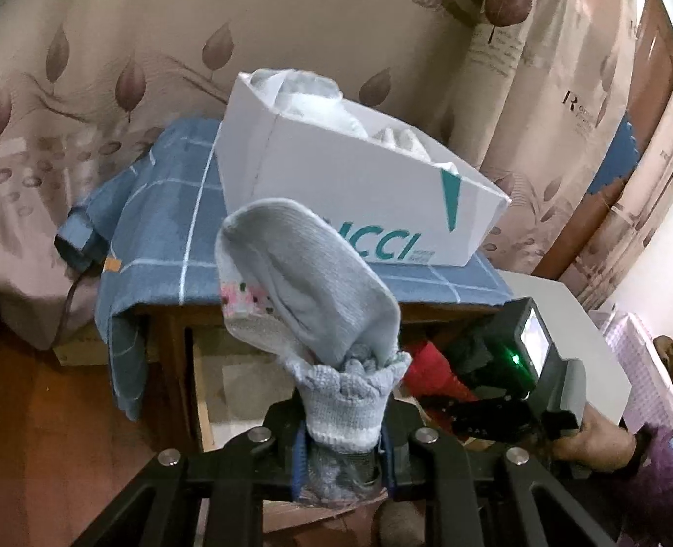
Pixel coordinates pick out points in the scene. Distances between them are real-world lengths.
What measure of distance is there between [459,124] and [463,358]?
407 millimetres

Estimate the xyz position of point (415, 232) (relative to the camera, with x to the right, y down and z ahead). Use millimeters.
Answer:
(76, -40, 280)

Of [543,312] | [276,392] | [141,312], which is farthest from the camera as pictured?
[543,312]

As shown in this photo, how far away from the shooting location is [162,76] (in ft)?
1.184

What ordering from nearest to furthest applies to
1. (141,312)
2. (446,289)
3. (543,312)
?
(141,312)
(446,289)
(543,312)

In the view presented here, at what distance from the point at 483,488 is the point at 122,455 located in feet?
2.065

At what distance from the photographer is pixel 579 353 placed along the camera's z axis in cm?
43.6

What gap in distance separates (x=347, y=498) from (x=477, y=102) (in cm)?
51.7

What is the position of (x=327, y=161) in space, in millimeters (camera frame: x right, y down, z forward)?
(-6, -75, 193)

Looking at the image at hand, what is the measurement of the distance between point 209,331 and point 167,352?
139 millimetres

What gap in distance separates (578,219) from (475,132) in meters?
1.313

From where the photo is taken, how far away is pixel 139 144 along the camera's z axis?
1.359ft

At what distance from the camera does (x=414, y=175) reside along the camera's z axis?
225mm

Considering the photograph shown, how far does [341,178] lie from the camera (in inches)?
8.11

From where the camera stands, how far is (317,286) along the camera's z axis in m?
0.087

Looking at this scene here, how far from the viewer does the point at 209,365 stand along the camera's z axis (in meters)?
0.371

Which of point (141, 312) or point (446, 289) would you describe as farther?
point (446, 289)

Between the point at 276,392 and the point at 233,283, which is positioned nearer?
the point at 233,283

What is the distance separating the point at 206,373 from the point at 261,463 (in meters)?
0.342

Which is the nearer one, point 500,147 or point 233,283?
point 233,283

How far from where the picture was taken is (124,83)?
1.038 feet

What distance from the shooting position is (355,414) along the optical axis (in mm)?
81

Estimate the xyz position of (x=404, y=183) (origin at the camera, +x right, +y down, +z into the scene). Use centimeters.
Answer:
(5.4, -7.2, 22.8)
